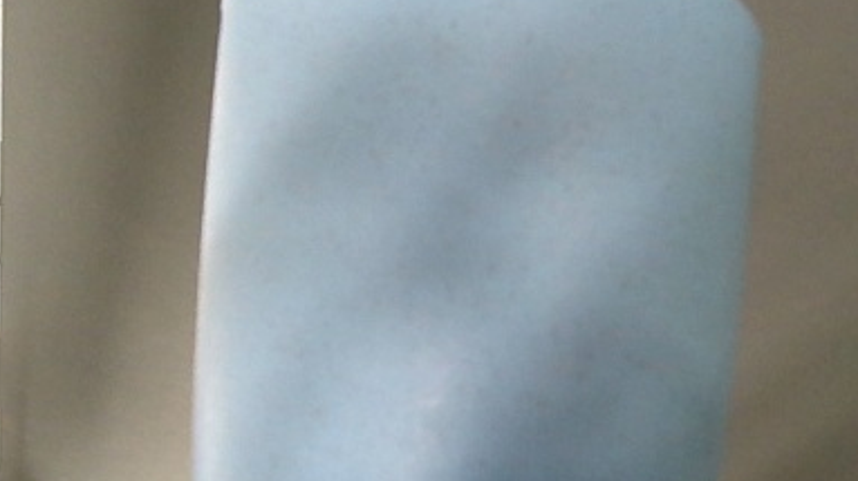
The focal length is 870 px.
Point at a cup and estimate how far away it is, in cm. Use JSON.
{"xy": [480, 334], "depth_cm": 8.6}
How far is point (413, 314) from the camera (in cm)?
8.7
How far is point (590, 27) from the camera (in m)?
0.086
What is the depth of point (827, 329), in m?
0.551
